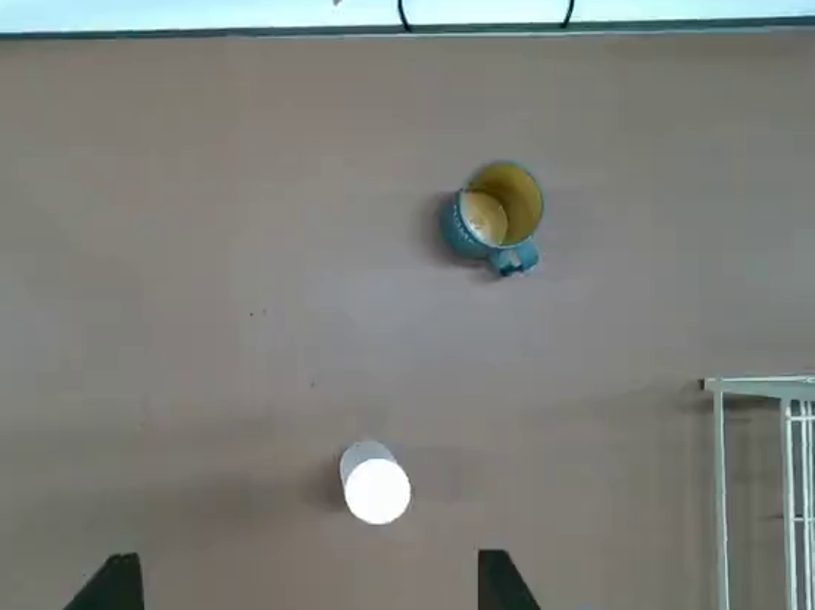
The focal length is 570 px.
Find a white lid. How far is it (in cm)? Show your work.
Location: (378, 491)
Endpoints: (344, 491), (411, 491)
Size in pixels = 411 - 344 = 67 px
Actual size ≈ 5.7 cm
Depth = focal length * actual size / size in pixels = 570 * 5.7 / 67 = 48.5 cm
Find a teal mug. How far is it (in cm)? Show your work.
Location: (493, 216)
Endpoints: (492, 163), (492, 265)
Size in pixels = 265 - 163 = 102 px
Actual size ≈ 10.0 cm
Depth = focal length * actual size / size in pixels = 570 * 10.0 / 102 = 55.9 cm
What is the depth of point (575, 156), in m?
0.621
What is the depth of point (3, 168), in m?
0.594
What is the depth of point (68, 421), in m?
0.601
